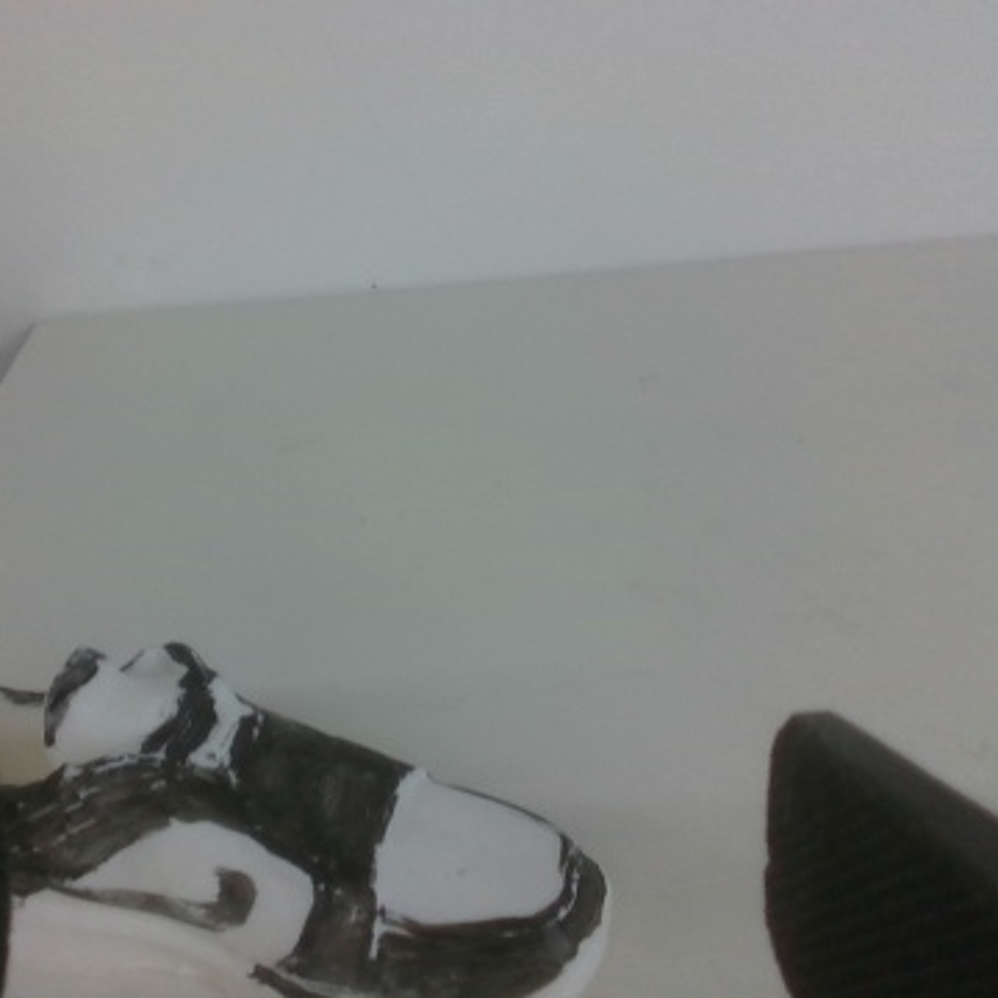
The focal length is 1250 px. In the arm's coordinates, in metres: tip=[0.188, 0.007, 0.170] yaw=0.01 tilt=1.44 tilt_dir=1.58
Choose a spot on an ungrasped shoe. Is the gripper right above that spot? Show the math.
Ungrasped shoe: pixel (322, 874)
Going straight down, the gripper lands: below the image
Error right in the image ≈ -0.020 m
Error up in the image ≈ 0.096 m
Image right, in the arm's axes = (cos(yaw), sin(yaw)) = (cos(0.01), sin(0.01)) = (1.000, 0.010)
Image up, in the arm's axes = (-sin(yaw), cos(yaw)) = (-0.010, 1.000)
Move = error right × image right + error up × image up = -0.020 × (1.000, 0.010) + 0.096 × (-0.010, 1.000) = (-0.021, 0.096) m
Target = tip + move = (0.188, 0.007) + (-0.021, 0.096) = (0.167, 0.103) m
Distance to move = √((-0.021)² + 0.096²) = 0.098 m
Lined up (within 0.02 m)? 0.098 ≥ 0.02, so no
